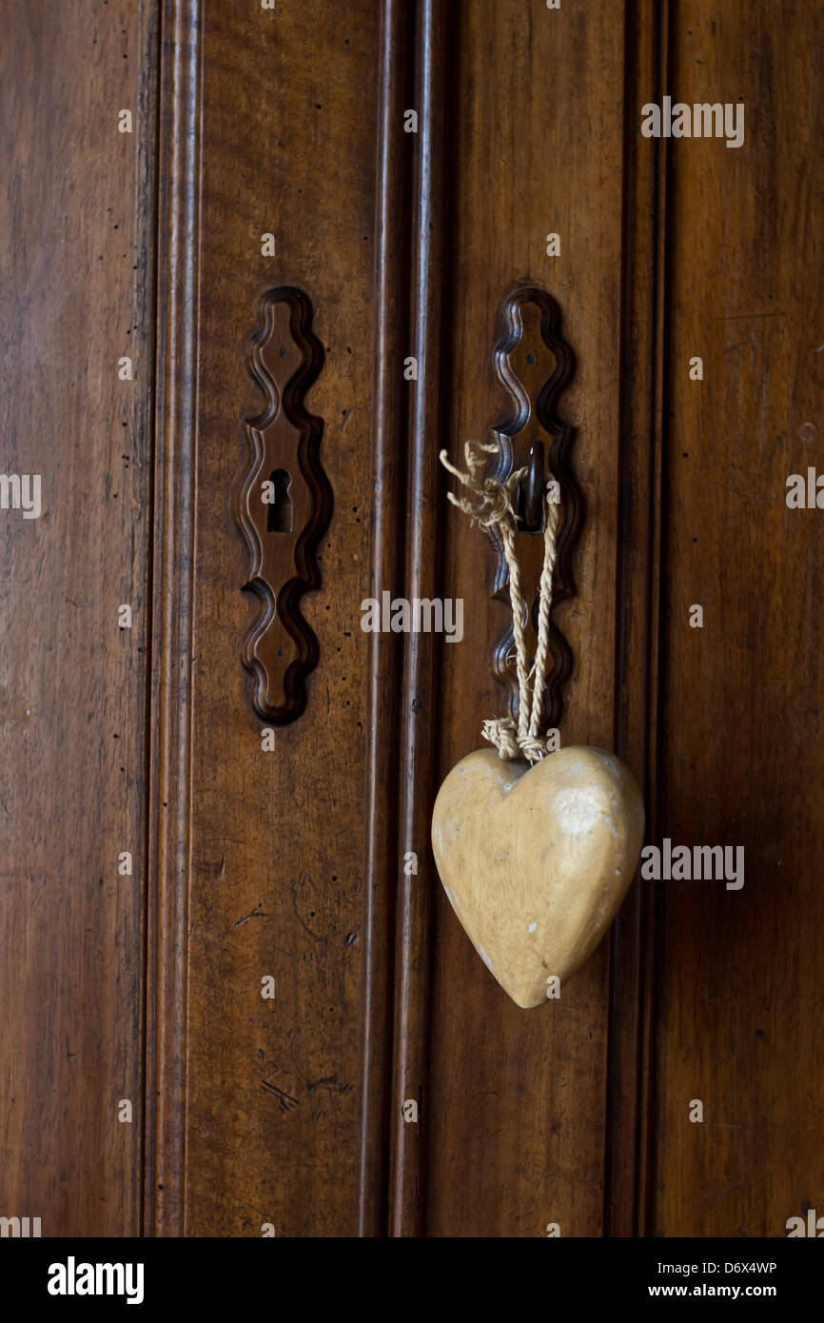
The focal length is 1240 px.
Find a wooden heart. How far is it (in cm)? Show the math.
Position in the image: (536, 858)
Edges: (518, 1001), (557, 750)
Size in the image = √((557 − 518)² + (1001 − 750)²) = 254 px
Actual size ≈ 9.0 cm
Distance from the camera = focal length × actual size ÷ size in the image = 1240 × 9.0 ÷ 254 = 43.9 cm
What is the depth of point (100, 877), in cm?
52.6
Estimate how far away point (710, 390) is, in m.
0.529
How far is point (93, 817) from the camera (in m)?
0.526
